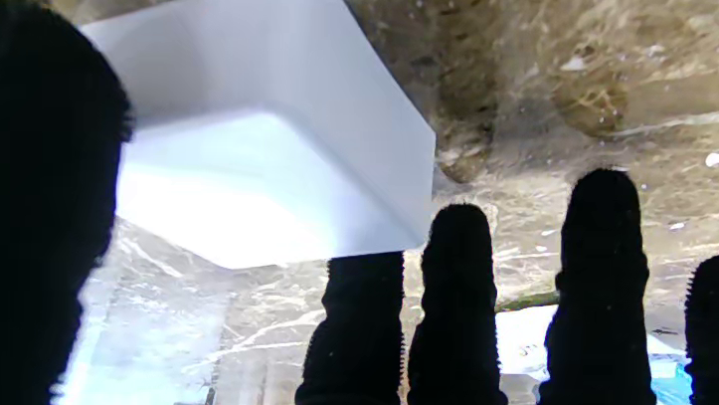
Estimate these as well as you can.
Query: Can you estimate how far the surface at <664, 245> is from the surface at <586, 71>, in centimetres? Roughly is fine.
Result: 10 centimetres.
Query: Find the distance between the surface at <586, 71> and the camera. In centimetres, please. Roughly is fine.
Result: 11 centimetres.
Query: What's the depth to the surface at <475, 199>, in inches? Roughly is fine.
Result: 6 inches.
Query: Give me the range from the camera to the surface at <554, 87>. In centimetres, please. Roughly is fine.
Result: 11 centimetres.
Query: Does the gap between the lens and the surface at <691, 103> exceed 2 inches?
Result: Yes.
